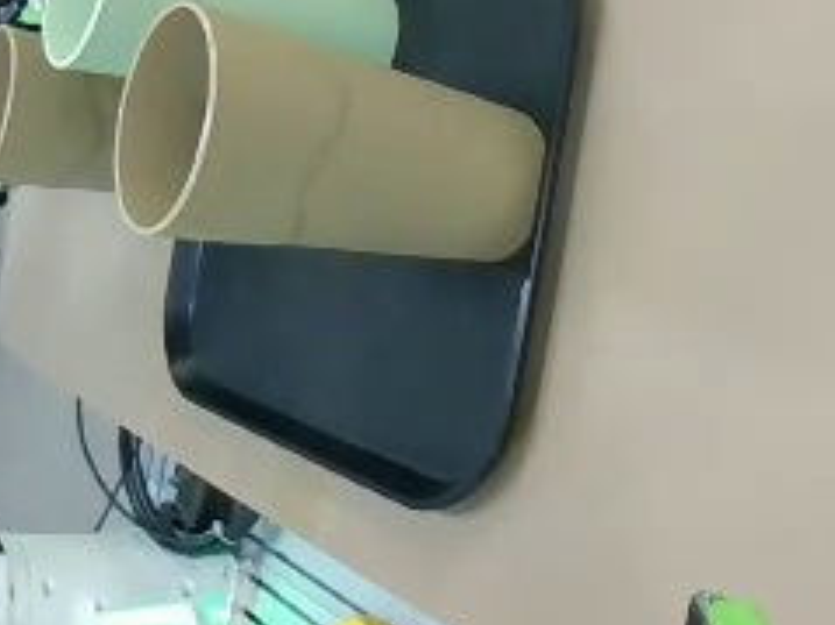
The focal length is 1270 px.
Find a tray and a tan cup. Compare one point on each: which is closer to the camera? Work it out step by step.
Tray: at (365, 361), depth ≈ 60.6 cm
Tan cup: at (256, 134), depth ≈ 42.5 cm
Depths: 42.5 < 60.6
Answer: tan cup
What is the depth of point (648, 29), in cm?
46.8
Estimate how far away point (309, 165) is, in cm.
44.0
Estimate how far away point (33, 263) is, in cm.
107.0
